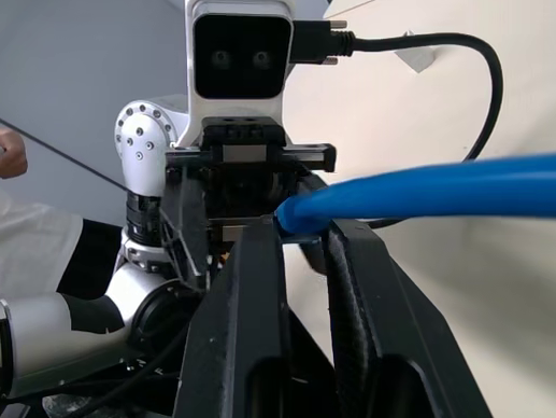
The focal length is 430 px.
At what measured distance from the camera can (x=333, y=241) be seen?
0.085 m

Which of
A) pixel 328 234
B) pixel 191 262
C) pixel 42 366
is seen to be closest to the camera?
pixel 328 234

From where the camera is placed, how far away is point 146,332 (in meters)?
0.335

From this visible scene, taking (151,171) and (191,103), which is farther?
(151,171)

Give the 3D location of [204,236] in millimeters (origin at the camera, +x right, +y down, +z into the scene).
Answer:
(-26, 10, 149)

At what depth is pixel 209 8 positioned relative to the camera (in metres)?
0.156

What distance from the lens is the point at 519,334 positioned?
0.216 metres

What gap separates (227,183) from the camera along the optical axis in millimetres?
189

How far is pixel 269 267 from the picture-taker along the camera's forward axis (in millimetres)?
74

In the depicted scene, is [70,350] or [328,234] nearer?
[328,234]

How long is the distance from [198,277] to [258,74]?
0.318 feet

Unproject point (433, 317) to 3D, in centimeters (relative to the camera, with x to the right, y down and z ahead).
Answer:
(2.4, 1.7, 6.8)

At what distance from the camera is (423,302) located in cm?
7.0

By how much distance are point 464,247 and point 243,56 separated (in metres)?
0.175

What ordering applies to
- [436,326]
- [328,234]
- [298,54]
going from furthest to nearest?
[298,54]
[328,234]
[436,326]

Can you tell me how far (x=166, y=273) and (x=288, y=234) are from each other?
0.280m

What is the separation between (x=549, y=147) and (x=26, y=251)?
0.933m

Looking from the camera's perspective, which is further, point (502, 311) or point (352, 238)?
point (502, 311)

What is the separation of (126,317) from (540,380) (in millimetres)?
280

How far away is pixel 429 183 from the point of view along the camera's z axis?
6.2 centimetres

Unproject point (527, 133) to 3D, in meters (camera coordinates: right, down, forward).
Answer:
(0.151, -0.046, 0.262)

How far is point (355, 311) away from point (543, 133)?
242mm

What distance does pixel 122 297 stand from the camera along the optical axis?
348 millimetres
